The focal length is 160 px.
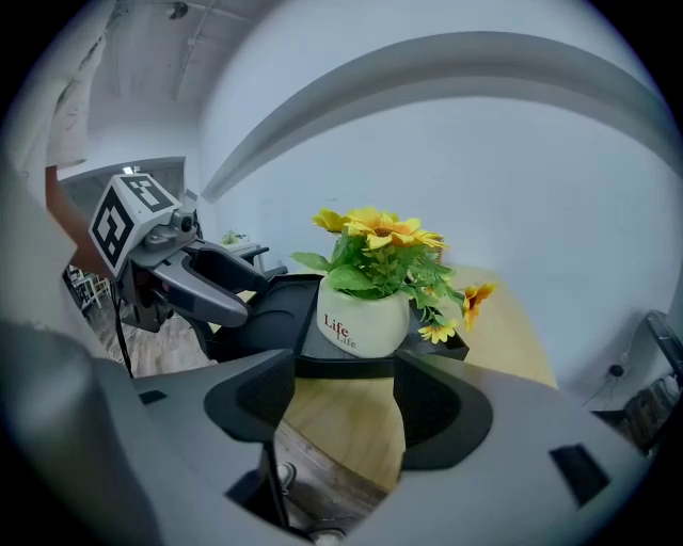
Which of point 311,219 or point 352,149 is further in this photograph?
point 311,219

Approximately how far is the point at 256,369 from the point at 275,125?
112.2cm

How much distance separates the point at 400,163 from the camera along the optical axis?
0.505m

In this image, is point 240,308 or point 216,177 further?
point 216,177

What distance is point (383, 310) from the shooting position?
16.2cm

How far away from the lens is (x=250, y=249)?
47.50 inches

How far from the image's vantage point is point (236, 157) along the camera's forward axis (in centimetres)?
98.0

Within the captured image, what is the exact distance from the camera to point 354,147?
0.576 m

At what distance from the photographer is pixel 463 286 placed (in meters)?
0.365

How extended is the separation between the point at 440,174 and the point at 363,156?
0.307 meters

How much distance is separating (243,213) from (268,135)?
0.760 m

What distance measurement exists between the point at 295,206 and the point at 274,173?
29.7 cm

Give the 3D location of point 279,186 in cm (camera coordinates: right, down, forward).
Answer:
(-40.0, -53.4, 92.0)

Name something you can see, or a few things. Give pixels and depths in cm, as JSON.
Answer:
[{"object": "pot", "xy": [363, 321], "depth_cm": 16.6}]

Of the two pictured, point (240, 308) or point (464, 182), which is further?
point (464, 182)

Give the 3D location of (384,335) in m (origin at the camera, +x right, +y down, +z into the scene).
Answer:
(0.047, 0.072, 0.167)

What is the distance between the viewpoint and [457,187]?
42.6cm

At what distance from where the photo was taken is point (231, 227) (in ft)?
5.313
